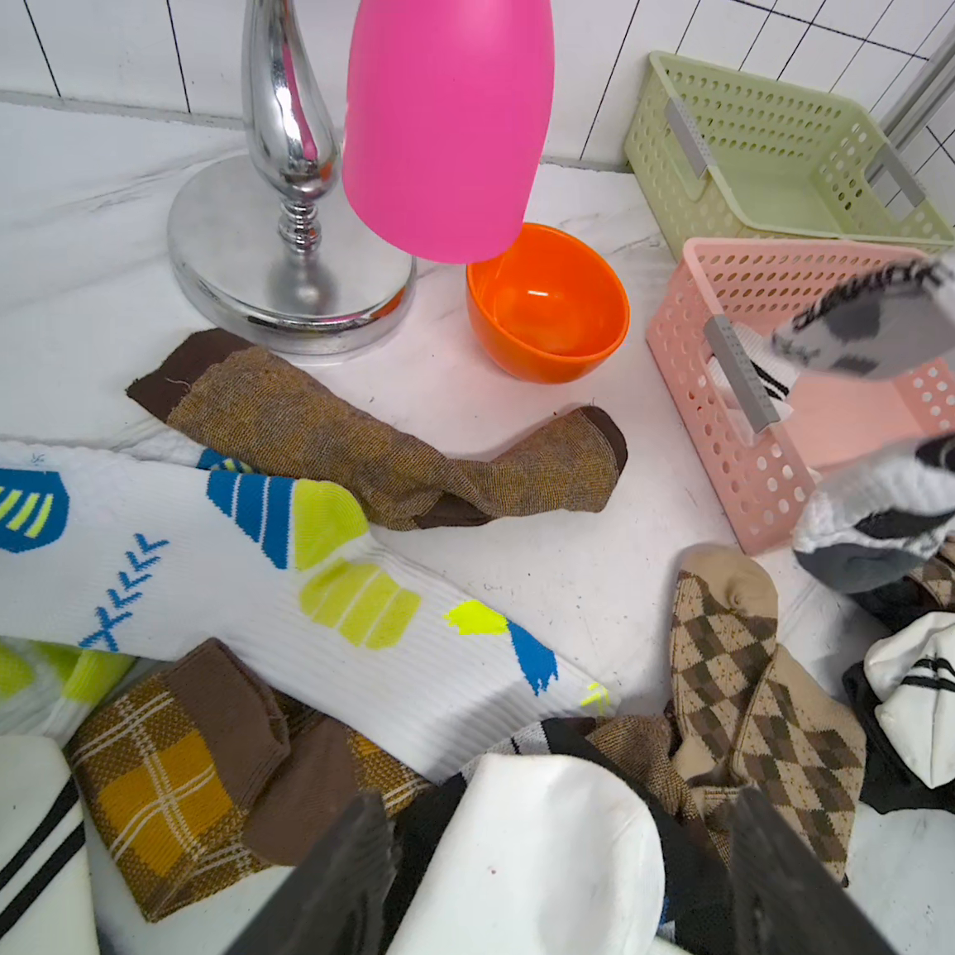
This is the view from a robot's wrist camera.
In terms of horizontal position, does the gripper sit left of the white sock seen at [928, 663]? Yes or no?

Yes.

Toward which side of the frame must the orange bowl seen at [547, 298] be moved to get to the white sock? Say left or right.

Right.

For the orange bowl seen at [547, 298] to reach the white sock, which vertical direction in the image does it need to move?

Down.

